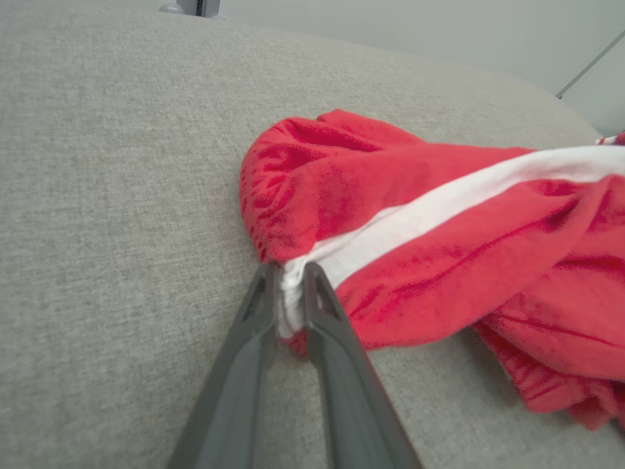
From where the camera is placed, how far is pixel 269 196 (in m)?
0.113

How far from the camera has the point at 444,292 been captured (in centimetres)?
10.8

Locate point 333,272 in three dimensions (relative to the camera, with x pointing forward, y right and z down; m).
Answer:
(0.105, 0.007, 0.012)

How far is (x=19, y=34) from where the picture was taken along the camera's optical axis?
14.9cm

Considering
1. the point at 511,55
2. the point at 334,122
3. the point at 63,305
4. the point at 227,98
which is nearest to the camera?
the point at 63,305

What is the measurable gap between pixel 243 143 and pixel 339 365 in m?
0.120

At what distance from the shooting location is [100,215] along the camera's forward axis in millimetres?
105

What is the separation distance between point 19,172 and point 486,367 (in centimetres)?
19.1

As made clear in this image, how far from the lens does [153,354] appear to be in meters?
0.087

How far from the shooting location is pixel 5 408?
0.223ft

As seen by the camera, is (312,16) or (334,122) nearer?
(334,122)

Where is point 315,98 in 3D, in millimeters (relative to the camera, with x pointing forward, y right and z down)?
(209, 2, -87)

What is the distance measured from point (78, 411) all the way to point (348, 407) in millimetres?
68

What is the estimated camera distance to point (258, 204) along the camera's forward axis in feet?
0.376

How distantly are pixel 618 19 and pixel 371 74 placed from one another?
986 millimetres

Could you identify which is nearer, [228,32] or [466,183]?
[466,183]

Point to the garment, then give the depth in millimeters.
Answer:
(468, 273), 111 millimeters

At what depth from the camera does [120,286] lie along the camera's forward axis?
0.094 meters
